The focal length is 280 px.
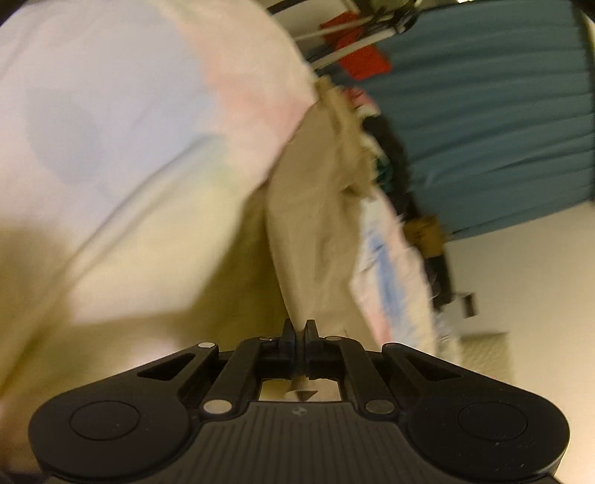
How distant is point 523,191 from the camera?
161.0 cm

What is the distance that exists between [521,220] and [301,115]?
230.4 cm

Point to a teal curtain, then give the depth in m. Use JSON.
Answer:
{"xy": [502, 130], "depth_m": 1.355}

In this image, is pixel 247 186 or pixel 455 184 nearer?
pixel 247 186

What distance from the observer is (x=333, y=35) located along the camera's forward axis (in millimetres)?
960

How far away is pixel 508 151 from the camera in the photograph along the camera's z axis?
1.444m

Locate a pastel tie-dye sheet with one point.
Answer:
[111, 149]

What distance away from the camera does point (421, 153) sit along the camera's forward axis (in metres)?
1.677

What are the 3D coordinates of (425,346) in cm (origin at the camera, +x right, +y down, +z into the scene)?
(49.1, 33.9, 97.6)

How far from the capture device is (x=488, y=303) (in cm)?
164.1

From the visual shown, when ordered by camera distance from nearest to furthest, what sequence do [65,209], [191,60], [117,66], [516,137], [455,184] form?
[65,209], [117,66], [191,60], [516,137], [455,184]

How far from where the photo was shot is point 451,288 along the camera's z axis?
71.33 inches

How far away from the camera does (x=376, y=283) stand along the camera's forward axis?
0.660 m

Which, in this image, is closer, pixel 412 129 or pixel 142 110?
pixel 142 110

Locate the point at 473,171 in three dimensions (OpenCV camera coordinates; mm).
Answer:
(1247, -634, 1643)

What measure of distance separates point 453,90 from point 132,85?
5.899 feet

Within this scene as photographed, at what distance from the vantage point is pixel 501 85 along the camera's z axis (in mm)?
1136

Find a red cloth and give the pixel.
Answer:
(358, 55)

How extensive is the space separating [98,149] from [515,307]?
2.165 meters

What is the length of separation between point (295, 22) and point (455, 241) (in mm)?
2068

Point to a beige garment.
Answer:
[316, 224]
